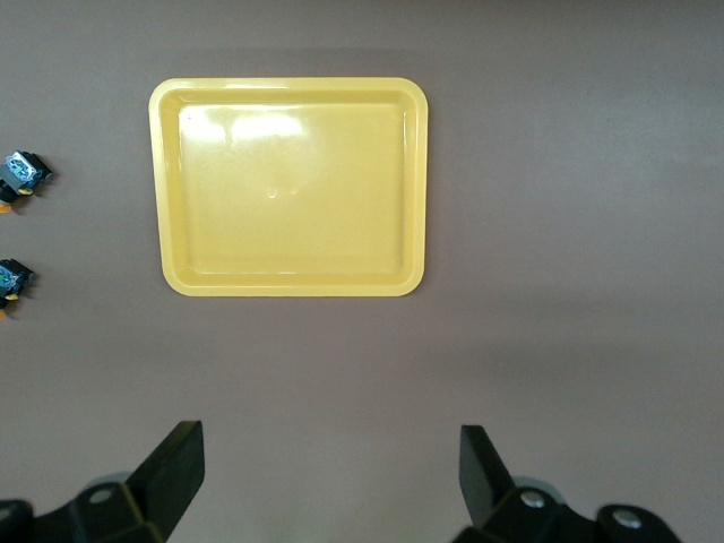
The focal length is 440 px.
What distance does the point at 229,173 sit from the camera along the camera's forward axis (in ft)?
1.852

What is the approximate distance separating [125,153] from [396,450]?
0.550 m

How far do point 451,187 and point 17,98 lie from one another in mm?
562

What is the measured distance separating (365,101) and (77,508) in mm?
524

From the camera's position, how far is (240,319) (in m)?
0.600

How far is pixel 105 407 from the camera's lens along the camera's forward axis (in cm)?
62.6

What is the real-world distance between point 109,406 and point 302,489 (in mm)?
305

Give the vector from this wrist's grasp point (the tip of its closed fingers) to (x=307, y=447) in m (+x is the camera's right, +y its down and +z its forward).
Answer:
(-0.073, 0.194, 0.472)

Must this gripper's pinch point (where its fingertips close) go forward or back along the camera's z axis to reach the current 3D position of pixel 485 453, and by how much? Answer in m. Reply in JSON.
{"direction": "back", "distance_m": 0.038}

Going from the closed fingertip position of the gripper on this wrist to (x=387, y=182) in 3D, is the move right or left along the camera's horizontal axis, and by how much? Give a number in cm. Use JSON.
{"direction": "right", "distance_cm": 4.0}

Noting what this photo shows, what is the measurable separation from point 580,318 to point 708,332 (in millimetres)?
181

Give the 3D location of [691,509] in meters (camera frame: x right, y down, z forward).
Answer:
(0.490, 0.355, 0.652)

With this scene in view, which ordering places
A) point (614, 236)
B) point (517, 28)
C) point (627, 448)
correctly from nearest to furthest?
point (517, 28), point (614, 236), point (627, 448)

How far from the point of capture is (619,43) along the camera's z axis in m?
0.533

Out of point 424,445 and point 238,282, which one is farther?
point 424,445

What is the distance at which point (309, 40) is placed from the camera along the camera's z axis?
0.535 m

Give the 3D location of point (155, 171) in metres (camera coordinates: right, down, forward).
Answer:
(-0.260, -0.126, 0.540)

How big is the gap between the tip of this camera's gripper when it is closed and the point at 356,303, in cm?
43.2

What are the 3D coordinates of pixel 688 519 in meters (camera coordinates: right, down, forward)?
(0.488, 0.372, 0.656)

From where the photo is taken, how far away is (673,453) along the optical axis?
2.084 ft

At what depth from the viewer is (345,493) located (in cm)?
65.0

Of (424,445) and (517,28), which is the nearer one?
(517,28)

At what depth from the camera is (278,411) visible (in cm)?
62.5

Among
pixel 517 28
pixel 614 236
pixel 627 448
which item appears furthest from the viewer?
pixel 627 448

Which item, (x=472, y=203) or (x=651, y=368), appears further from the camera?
(x=651, y=368)

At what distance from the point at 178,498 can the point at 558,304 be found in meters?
0.564

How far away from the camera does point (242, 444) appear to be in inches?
25.01
